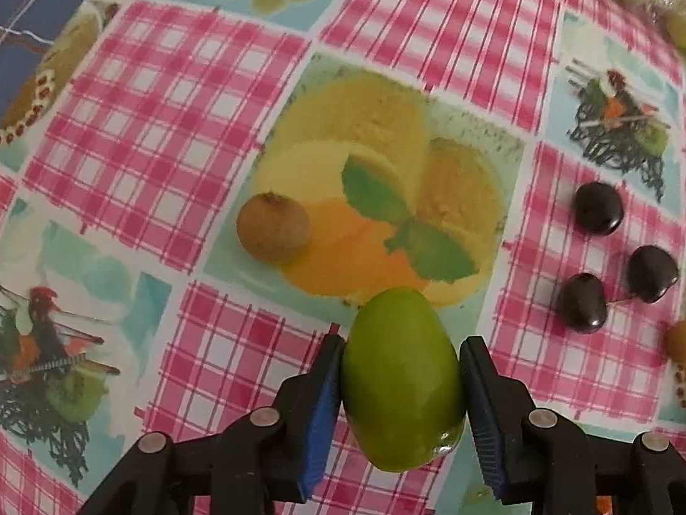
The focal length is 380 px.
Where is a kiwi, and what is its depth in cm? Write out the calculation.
Location: (272, 225)
Edge pixels: (248, 252), (298, 202)
Span in the image = √((298 - 248)² + (252 - 202)²) = 71 px
Real span ≈ 2.5 cm
Depth = focal length × real span / span in the image = 380 × 2.5 / 71 = 13.4 cm
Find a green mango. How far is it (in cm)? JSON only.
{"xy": [400, 377], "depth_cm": 9.5}
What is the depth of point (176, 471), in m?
0.059
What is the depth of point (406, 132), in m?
0.167
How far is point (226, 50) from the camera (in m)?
0.157
